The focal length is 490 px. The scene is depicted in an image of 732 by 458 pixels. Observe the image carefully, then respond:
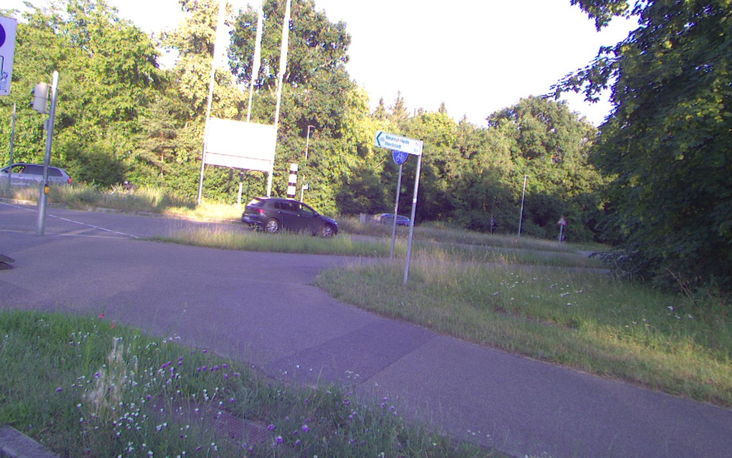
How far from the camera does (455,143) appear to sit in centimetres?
6733

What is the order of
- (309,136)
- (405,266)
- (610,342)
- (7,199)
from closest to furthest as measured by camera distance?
(610,342), (405,266), (7,199), (309,136)

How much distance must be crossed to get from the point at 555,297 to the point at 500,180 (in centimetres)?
6063

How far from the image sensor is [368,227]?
90.0ft

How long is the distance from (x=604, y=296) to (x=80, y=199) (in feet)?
58.8

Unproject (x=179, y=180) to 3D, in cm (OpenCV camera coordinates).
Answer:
(-1642, -413, 4231)

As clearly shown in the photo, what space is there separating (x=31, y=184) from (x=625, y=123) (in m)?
21.2

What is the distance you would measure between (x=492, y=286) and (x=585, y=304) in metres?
1.69

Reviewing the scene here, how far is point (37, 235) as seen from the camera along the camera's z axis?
33.9 ft

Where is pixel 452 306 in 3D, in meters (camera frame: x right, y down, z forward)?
(1.29, 1.12, 7.62)

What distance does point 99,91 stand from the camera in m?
46.9

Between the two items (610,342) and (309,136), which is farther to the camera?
(309,136)

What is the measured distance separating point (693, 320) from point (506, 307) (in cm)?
296

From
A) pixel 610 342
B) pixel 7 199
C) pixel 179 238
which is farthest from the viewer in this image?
pixel 7 199

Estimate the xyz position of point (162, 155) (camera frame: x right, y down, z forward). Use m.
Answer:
(-19.06, -6.58, 44.82)

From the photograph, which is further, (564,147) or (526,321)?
(564,147)

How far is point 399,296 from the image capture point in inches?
310

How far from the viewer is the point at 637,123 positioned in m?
9.21

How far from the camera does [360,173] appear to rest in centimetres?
6152

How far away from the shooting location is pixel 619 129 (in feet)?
29.7

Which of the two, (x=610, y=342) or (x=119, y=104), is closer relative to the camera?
(x=610, y=342)

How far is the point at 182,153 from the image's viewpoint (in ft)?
142

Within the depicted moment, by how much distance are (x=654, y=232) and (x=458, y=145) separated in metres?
55.1
